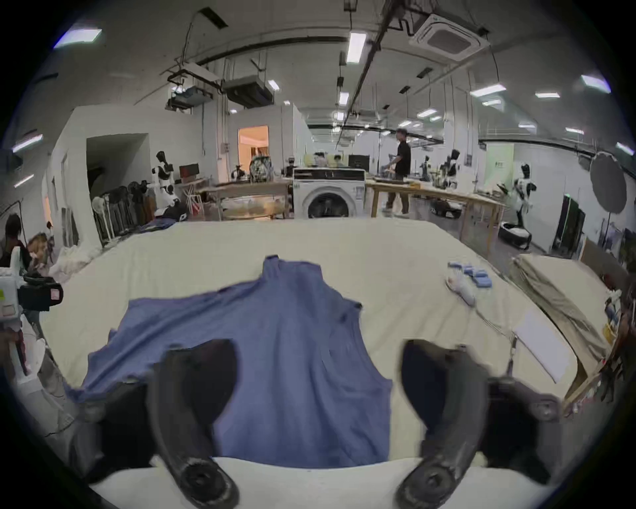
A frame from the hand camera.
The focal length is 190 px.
Input: please estimate depth for the spot at column 461, row 128
Use meters.
Output: It's about 4.009 meters away.
Input: please estimate depth for the spot at column 285, row 407
Use meters.
Output: It's about 0.219 meters away.
Input: please estimate depth for the spot at column 420, row 329
Use meters.
Output: It's about 0.344 meters away.
Input: please estimate depth for the spot at column 370, row 133
Use meters.
Output: It's about 6.593 meters away.
Input: please estimate depth for the spot at column 164, row 272
Use meters.
Output: It's about 0.524 meters away.
Input: please estimate depth for the spot at column 169, row 331
Use meters.
Output: It's about 0.316 meters away.
Input: Please report the distance between the lens and the spot at column 424, row 174. Use meters.
Output: About 5.432 meters from the camera.
